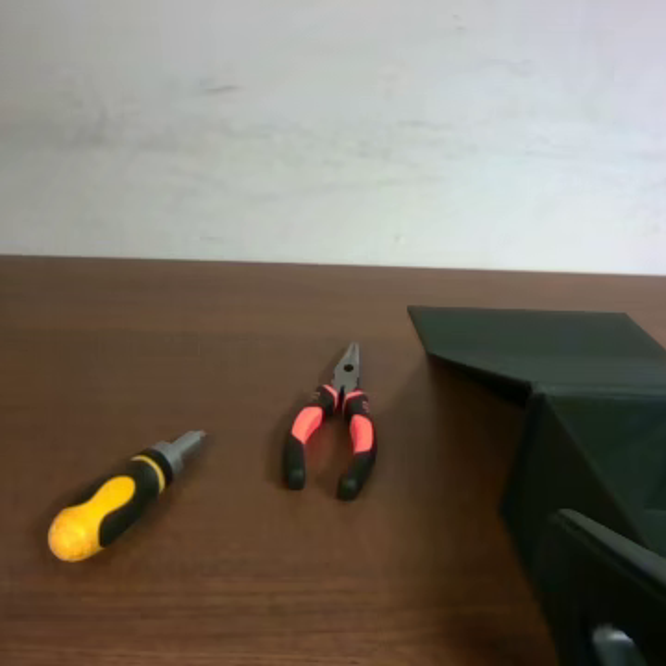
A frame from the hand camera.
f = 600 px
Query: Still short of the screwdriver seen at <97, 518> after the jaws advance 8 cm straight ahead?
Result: Yes.
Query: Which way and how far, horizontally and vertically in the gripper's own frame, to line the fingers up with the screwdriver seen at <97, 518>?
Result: Left 0.075 m / down 0.129 m.
